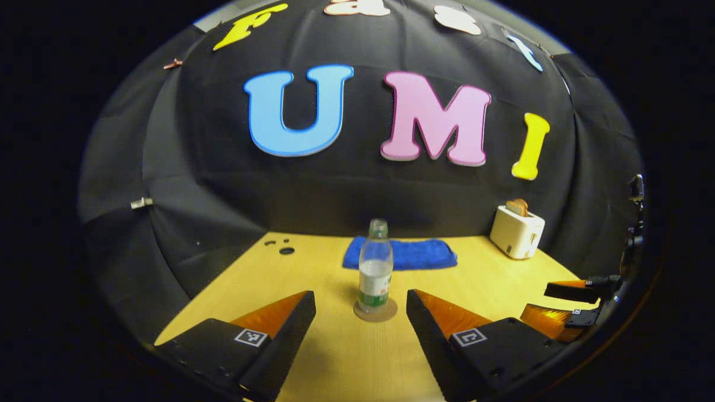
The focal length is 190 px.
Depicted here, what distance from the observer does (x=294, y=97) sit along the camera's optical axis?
455 mm

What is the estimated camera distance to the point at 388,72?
428mm

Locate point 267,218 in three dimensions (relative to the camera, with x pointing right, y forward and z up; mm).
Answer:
(-331, 639, -73)

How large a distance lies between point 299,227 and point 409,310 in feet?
1.911

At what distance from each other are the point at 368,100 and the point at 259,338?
57.2 cm

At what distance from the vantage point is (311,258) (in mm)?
561

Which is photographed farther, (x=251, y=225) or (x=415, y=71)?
(x=251, y=225)

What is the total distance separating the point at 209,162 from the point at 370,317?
2.450 feet

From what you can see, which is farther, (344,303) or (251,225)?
(251,225)

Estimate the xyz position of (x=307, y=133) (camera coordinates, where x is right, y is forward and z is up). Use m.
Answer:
(-0.140, 0.494, 0.218)

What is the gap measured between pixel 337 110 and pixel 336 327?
23.45 inches

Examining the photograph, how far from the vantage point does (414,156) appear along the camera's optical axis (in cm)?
52.2

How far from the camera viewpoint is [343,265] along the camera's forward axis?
20.51 inches

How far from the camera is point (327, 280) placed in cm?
46.0

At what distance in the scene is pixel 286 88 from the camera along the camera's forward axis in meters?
0.442

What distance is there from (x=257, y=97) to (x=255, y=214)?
46.2 cm

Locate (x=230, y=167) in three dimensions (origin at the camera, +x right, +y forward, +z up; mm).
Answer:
(-439, 543, 134)

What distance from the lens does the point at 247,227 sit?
64.9cm

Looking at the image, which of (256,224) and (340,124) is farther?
(256,224)

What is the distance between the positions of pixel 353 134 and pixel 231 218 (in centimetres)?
57.1

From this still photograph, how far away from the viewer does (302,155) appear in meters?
0.529
